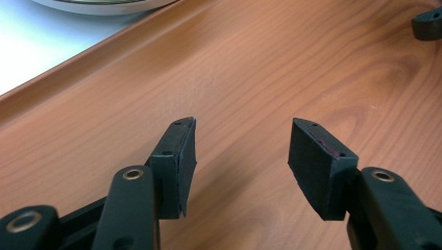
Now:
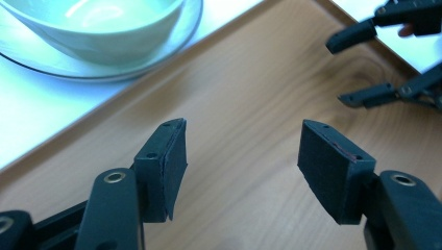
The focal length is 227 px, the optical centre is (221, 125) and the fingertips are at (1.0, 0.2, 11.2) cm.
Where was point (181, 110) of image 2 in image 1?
[196, 58]
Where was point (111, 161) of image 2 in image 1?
[112, 111]
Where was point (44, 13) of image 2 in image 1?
out of view
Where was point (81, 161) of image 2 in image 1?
[79, 109]
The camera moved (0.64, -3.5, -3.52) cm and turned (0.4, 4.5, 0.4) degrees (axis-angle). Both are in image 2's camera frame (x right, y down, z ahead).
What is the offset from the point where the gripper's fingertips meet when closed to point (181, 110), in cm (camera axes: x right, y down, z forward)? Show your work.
Match in image 1: (196, 58)
Lens distortion: small
With the camera's turn undone = (196, 58) rotated by (-0.4, -4.5, -0.4) degrees = (177, 59)
Disparity in y = 59 − 110 = -51 px
Pixels from centre = 59 − 125 = -66 px
Depth = (focal length × move down − pixels from centre × move ahead) ÷ disparity = (227 × (-3.5) − (-66) × (-3.52)) ÷ (-51) = (-794.5 − 232.32) ÷ (-51) = -1026.82 ÷ (-51) = 20.1 cm
Right of the camera = (x − centre x) × depth ÷ focal length = (181 − 221) × 20.1 ÷ 227 = -3.5 cm
Down from the camera = (y − centre y) × depth ÷ focal length = (110 − 125) × 20.1 ÷ 227 = -1.3 cm
From the fingertips = (right, down, depth) − fingertips = (-3.5, -1.3, 20.1) − (1.0, 0.2, 11.2) = (-4.5, -1.5, 8.9) cm
Between the fingers? no
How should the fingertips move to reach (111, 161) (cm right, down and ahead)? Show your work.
Match in image 1: (112, 111)
Lens distortion: small
With the camera's turn undone = (112, 111) rotated by (-0.4, -4.5, -0.4) degrees = (89, 113)
Disparity in y = 113 − 161 = -48 px
Pixels from centre = 113 − 125 = -12 px
Depth = (focal length × move down − pixels from centre × move ahead) ÷ disparity = (227 × (-3.5) − (-12) × (-3.52)) ÷ (-48) = (-794.5 − 42.24) ÷ (-48) = -836.74 ÷ (-48) = 17.4 cm
Right of the camera = (x − centre x) × depth ÷ focal length = (111 − 221) × 17.4 ÷ 227 = -8.4 cm
Down from the camera = (y − centre y) × depth ÷ focal length = (161 − 125) × 17.4 ÷ 227 = 2.8 cm
From the fingertips = (right, down, depth) − fingertips = (-8.4, 2.8, 17.4) − (1.0, 0.2, 11.2) = (-9.4, 2.6, 6.2) cm
Between the fingers? no
